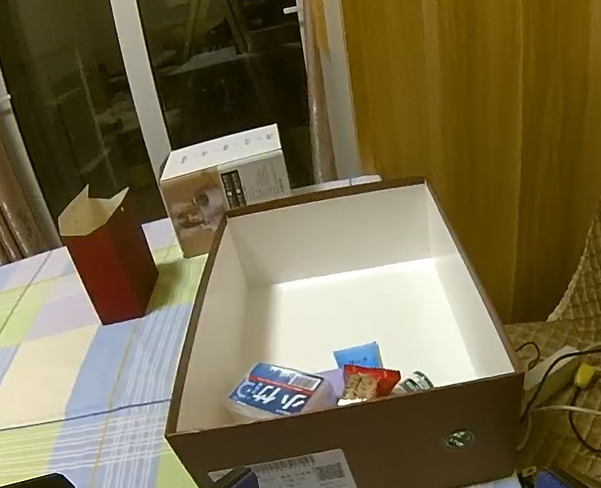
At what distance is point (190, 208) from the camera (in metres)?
0.74

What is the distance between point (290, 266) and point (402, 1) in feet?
1.54

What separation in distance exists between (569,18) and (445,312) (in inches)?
24.20

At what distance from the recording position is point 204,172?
2.361 feet

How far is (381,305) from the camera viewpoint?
1.907 feet

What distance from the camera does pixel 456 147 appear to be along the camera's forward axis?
35.04 inches

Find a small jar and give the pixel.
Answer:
(417,383)

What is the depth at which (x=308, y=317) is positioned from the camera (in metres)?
0.59

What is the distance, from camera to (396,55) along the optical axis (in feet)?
2.65

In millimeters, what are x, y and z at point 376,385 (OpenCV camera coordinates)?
(60, 113, 397)

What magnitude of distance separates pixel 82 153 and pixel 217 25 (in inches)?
29.59

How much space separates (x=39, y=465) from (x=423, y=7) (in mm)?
830

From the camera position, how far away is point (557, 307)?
107.7 centimetres

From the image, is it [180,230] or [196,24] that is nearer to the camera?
[180,230]

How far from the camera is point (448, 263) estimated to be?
1.743ft

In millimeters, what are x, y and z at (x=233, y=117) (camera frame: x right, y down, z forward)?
(-280, -519, 2051)

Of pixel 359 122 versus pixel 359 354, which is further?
pixel 359 122
